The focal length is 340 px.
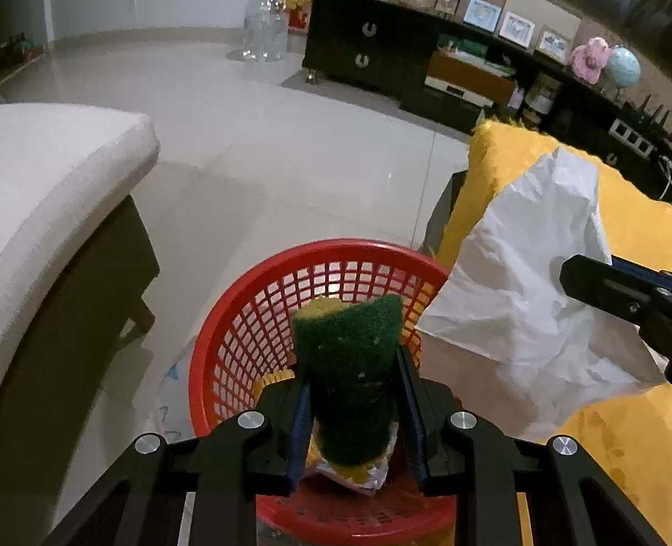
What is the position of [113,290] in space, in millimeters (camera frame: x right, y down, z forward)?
(-309, 24, 398)

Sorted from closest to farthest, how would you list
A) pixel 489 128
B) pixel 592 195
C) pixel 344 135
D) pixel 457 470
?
pixel 457 470 → pixel 592 195 → pixel 489 128 → pixel 344 135

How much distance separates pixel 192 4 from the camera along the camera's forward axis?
1466 mm

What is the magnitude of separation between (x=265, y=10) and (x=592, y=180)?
1722mm

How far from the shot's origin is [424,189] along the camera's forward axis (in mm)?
972

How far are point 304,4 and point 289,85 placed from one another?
57.7cm

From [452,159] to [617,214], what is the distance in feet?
2.501

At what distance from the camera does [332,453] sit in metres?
0.106

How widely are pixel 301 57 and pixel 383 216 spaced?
1.198m

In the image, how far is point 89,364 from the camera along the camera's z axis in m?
0.374

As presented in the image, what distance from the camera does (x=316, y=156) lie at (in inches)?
38.93

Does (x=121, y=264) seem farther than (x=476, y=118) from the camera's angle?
No

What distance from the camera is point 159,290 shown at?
655 millimetres

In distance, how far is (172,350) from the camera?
0.586 metres

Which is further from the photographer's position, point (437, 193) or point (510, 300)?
point (437, 193)

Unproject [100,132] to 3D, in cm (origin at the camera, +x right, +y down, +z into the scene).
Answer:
(-26.7, -15.6, 29.0)

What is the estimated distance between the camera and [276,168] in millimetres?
931

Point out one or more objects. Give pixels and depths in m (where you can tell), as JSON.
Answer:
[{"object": "crumpled wrapper", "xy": [354, 476]}, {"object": "large clear water bottle", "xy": [265, 24]}, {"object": "red mesh basket", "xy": [243, 327]}, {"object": "white cushioned bench", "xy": [6, 217]}, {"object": "tissue", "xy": [519, 266], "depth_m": 0.140}, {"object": "dark TV cabinet", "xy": [409, 52], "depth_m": 1.087}]
